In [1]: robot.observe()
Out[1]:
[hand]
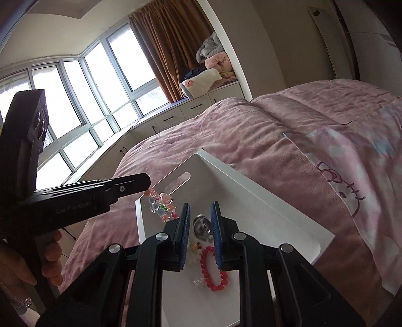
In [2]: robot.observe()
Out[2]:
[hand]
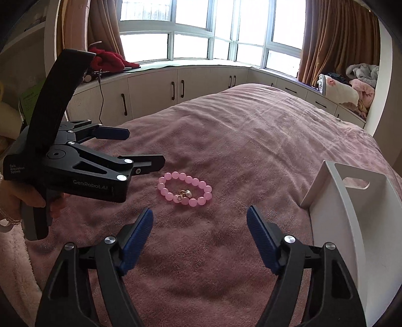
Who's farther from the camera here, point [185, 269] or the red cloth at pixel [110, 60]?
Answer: the red cloth at pixel [110, 60]
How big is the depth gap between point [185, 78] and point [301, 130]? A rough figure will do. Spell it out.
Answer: fifty-six centimetres
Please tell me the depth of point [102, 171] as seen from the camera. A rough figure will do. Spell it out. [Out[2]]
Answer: ten centimetres
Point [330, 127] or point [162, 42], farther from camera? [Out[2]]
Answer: point [162, 42]
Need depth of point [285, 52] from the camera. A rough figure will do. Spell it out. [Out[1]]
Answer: one hundred one centimetres
